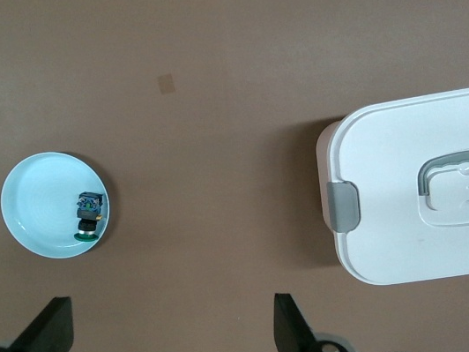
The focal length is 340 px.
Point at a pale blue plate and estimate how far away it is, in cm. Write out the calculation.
Location: (41, 189)
Endpoints: (1, 205), (108, 205)
Span in the image = 108 − 1 = 107 px
Real span ≈ 18.4 cm
Depth = focal length × real span / span in the image = 340 × 18.4 / 107 = 58.5 cm
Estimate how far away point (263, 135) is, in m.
0.56
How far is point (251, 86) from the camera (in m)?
0.55
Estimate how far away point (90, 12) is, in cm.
53.8
